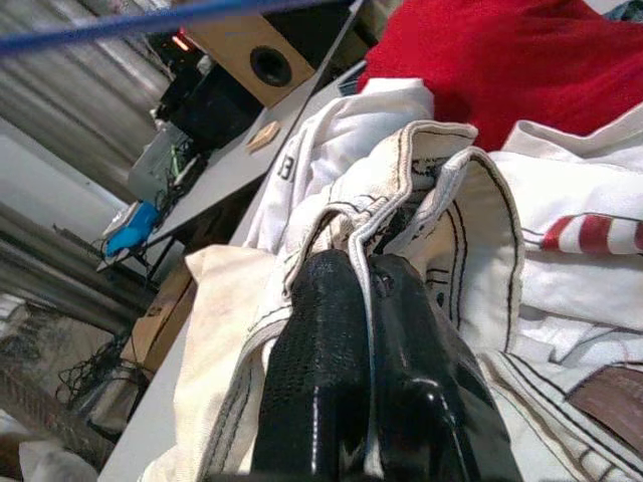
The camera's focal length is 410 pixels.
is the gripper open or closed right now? Closed, pinching some fabric
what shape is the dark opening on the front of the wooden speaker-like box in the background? The dark opening is round.
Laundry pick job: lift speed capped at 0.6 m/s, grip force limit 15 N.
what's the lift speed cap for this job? The lift speed is capped at 0.6 m/s.
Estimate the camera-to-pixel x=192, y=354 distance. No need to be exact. Depth: 25cm.
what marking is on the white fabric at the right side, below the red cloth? It has a band of red and white stripes with dark edging.
